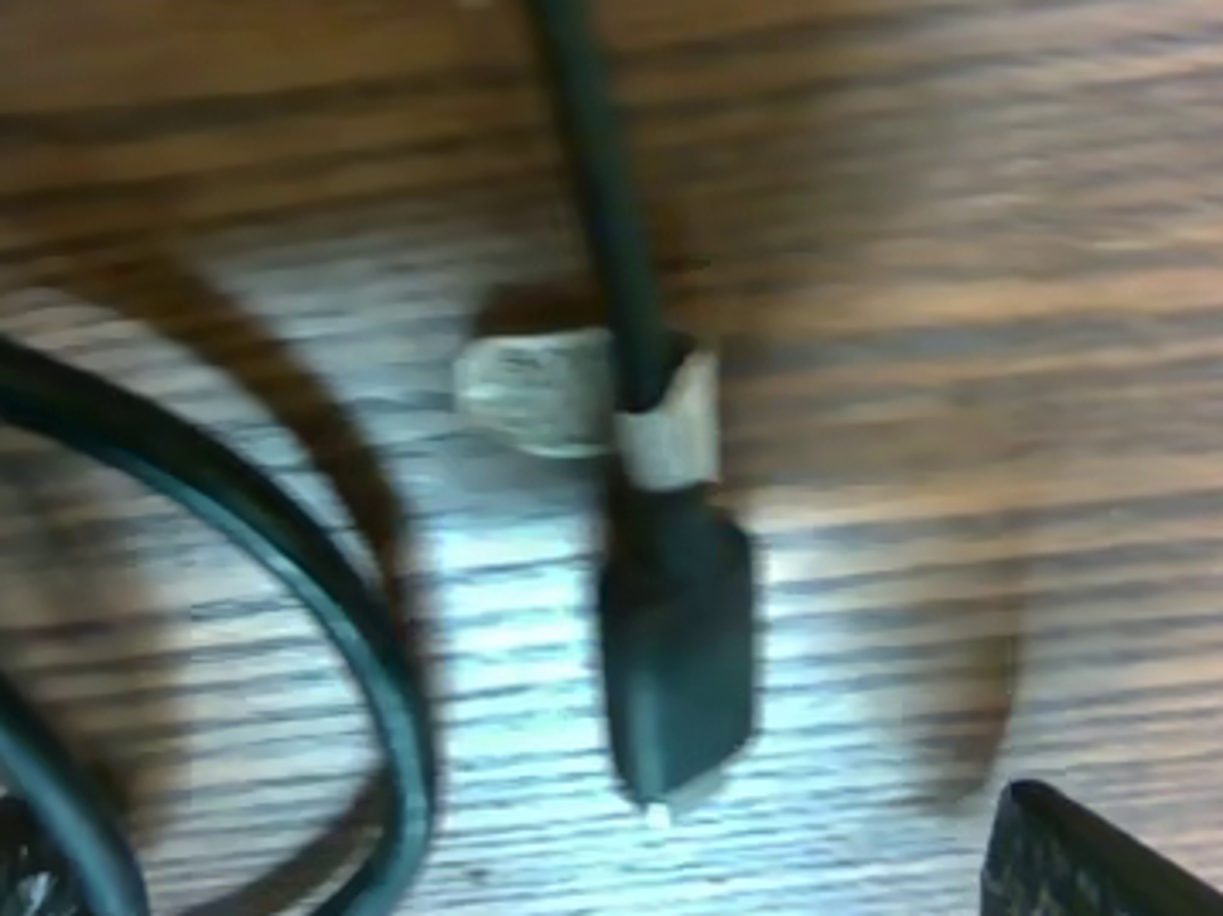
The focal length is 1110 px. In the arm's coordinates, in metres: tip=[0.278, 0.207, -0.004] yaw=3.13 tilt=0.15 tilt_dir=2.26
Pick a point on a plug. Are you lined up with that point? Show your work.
Plug: pixel (674, 640)
Going straight down, the gripper lands at: (557, 795)
Offset right in the image ≈ 0.009 m
Offset up in the image ≈ 0.023 m
Image right, in the arm's axes = (cos(yaw), sin(yaw)) = (cos(3.13), sin(3.13)) = (-1.000, 0.012)
Image up, in the arm's axes = (-sin(yaw), cos(yaw)) = (-0.012, -1.000)
Move = offset right × image right + offset up × image up = 0.009 × (-1.000, 0.012) + 0.023 × (-0.012, -1.000) = (-0.009, -0.023) m
New position = tip + move = (0.278, 0.207) + (-0.009, -0.023) = (0.269, 0.184) m
Length of the move = √((-0.009)² + (-0.023)²) = 0.025 m
Lined up (within 0.02 m)? 0.025 ≥ 0.02, so no
